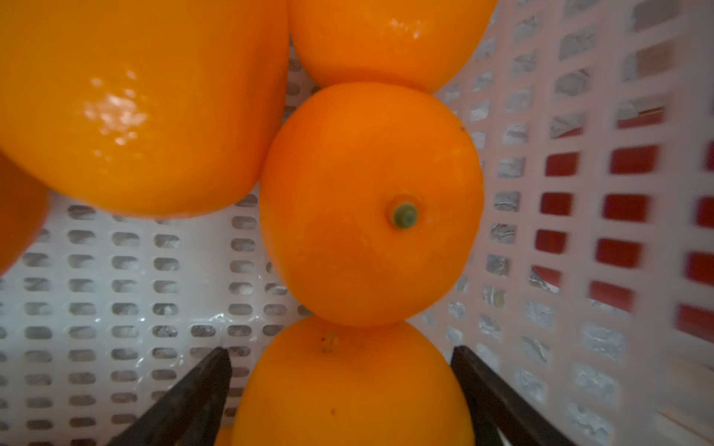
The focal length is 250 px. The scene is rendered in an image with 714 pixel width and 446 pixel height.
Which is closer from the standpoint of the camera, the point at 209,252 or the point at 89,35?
the point at 89,35

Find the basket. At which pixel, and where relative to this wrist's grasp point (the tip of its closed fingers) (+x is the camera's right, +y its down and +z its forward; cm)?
(127, 297), offset (-9.3, -1.9, 1.2)

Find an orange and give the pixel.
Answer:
(353, 390)

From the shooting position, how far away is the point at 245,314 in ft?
0.390

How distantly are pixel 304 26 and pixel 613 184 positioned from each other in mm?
88

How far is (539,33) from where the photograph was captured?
0.074 metres

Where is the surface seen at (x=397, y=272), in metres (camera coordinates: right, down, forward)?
(0.015, 0.014, 0.069)

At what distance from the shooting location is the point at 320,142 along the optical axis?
6.5 cm

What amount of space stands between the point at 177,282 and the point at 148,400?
0.179 feet

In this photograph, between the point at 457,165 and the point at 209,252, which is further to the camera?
the point at 209,252

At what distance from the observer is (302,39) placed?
0.237ft

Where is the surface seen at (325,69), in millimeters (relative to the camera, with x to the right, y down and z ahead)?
(-5, -42, 75)

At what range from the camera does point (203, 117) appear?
54mm

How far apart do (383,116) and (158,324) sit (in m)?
0.124

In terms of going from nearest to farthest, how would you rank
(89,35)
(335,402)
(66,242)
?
(89,35) < (335,402) < (66,242)

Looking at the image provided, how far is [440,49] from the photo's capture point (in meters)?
0.067

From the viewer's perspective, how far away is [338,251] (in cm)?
6.8

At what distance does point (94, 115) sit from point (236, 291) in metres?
0.086

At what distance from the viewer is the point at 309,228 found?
67 millimetres
